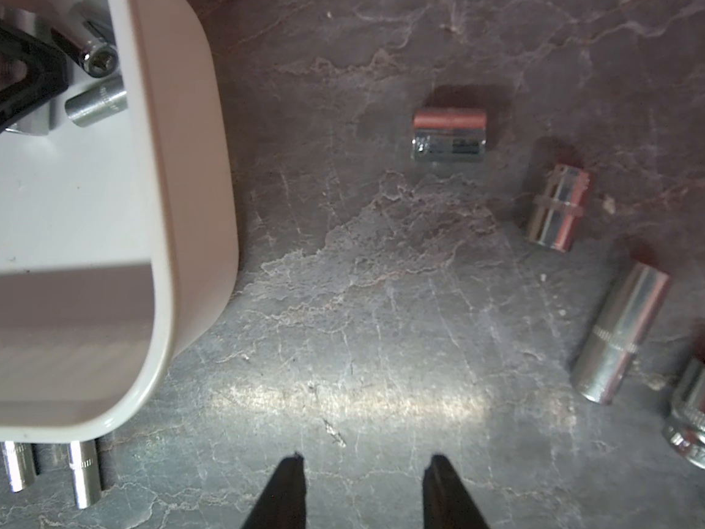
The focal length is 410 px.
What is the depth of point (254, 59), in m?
0.167
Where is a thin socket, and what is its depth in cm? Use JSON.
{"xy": [628, 312], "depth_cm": 13.9}
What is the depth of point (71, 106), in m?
0.171
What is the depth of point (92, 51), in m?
0.167
